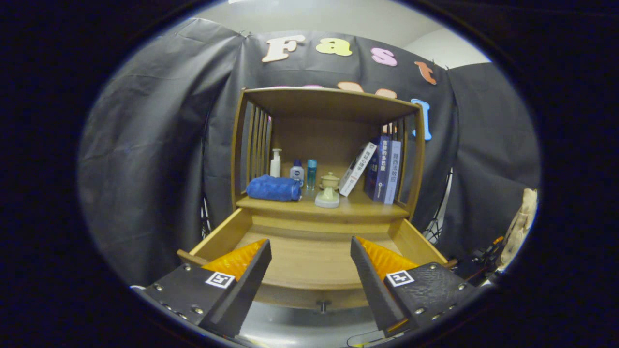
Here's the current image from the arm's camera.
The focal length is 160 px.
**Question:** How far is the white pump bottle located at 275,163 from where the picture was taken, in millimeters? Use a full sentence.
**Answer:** In this image, the depth of the white pump bottle located at 275,163 is roughly 658 mm.

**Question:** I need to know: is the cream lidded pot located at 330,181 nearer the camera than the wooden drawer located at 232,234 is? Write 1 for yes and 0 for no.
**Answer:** 0

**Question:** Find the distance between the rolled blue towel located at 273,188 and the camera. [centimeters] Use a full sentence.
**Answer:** Along the camera's viewing axis, the rolled blue towel located at 273,188 is 46.8 cm out.

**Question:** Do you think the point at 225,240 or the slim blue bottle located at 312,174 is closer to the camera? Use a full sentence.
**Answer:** The nearer to the camera, of the point at 225,240 and the slim blue bottle located at 312,174, is the point at 225,240.

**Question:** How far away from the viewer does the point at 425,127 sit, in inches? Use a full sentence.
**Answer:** Along the camera's viewing axis, the point at 425,127 is 29.9 in out.

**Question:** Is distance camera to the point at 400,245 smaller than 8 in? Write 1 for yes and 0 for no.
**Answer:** 0

